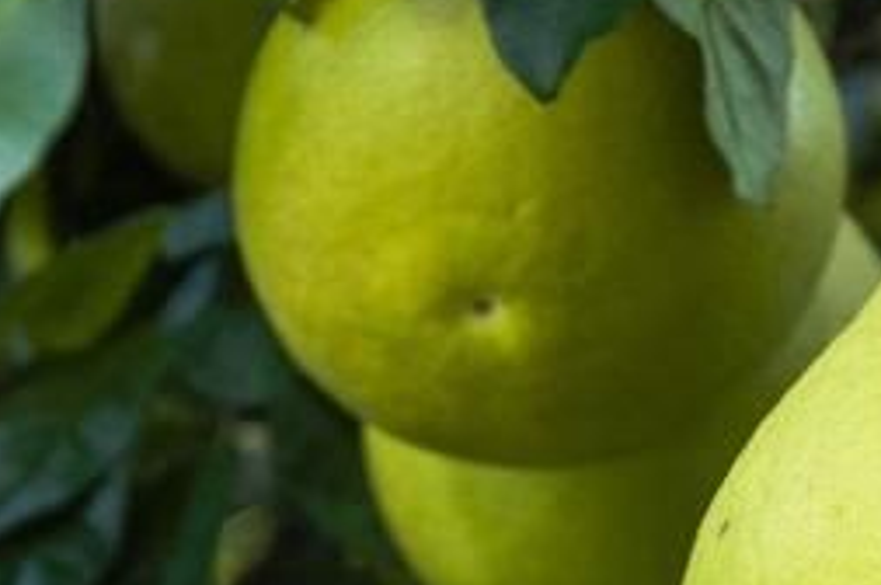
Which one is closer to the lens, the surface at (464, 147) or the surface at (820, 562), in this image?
The surface at (820, 562).

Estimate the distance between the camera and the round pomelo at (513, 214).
126 cm.

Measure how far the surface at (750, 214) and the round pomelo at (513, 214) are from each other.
6 cm.

